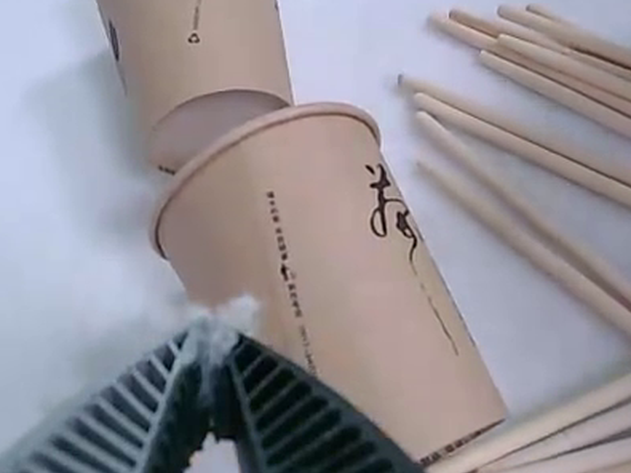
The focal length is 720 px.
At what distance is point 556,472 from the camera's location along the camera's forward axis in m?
0.19

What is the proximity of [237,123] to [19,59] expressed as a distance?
0.13m

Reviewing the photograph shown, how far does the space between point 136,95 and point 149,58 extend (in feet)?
0.04

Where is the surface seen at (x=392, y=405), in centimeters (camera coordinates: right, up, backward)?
(1.6, -3.6, -15.7)

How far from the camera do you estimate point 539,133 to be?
0.821ft

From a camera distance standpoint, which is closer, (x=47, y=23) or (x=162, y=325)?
(x=162, y=325)

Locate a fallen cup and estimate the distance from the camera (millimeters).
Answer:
(331,258), 165 millimeters

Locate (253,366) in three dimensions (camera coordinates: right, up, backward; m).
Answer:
(-0.010, -0.021, -0.119)

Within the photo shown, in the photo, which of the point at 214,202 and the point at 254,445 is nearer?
the point at 254,445

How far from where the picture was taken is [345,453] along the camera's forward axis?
0.323 feet

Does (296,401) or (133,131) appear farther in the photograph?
(133,131)

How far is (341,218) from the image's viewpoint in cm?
16.9

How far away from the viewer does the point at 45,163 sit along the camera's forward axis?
0.878ft

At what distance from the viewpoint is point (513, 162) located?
0.814 feet

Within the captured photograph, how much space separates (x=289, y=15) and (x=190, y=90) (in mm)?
98

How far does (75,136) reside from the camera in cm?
27.3

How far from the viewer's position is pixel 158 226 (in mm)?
189

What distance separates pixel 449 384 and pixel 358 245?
36mm
